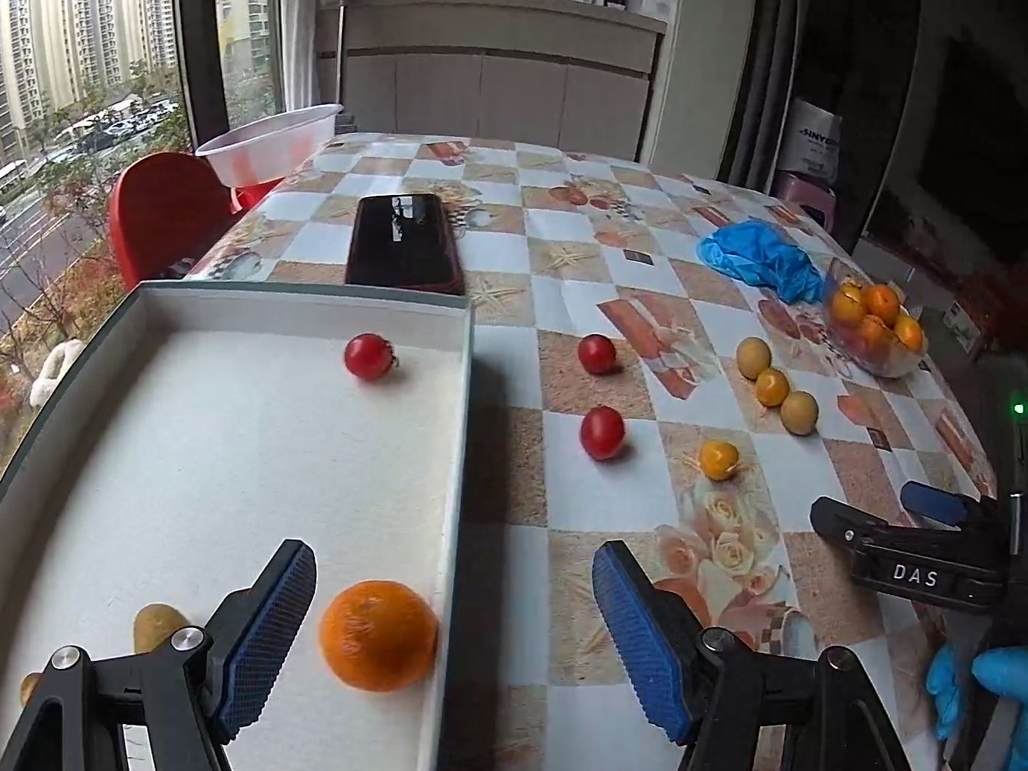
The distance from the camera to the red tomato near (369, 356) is 22.5 cm.
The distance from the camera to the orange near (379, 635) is 12.2 cm.
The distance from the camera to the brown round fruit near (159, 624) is 11.9 cm.
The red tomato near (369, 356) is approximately 2.6 cm in width.
